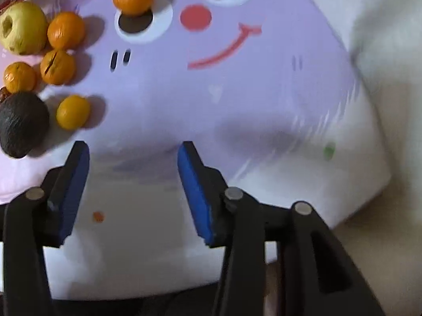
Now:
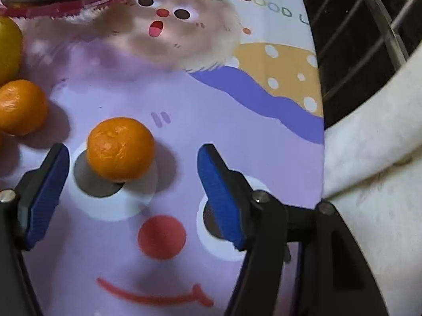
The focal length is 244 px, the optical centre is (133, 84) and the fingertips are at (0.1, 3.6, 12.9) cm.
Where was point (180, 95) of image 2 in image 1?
out of view
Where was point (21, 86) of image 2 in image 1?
[58, 17]
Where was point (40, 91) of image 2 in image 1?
[70, 11]
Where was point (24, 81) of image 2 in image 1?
[58, 16]
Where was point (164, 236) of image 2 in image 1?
[196, 16]
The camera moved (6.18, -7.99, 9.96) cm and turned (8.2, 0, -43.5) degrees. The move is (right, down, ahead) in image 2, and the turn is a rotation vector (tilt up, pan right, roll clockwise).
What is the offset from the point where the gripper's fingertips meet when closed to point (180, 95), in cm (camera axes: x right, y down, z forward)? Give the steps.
Same point in image 1: out of view, so can't triangulate
Estimated depth ≈ 20.5 cm
Right of the camera = (x − centre x) × depth / focal length = (180 − 133) × 20.5 / 244 = 3.9 cm
Down from the camera = (y − centre y) × depth / focal length = (95 − 84) × 20.5 / 244 = 0.9 cm
Offset = (right, down, depth) − fingertips = (3.9, 0.9, 20.5) − (0.1, 3.6, 12.9) = (3.8, -2.7, 7.6) cm
Between the fingers? no
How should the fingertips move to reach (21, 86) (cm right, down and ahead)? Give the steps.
Same point in image 1: (58, 17)
Lens distortion: too large to triangulate
Estimated depth ≈ 16.8 cm
Right of the camera ≈ -8.3 cm
Down from the camera ≈ 0.2 cm
Offset = (right, down, depth) − fingertips = (-8.3, 0.2, 16.8) − (0.1, 3.6, 12.9) = (-8.4, -3.4, 3.9) cm
Between the fingers? no
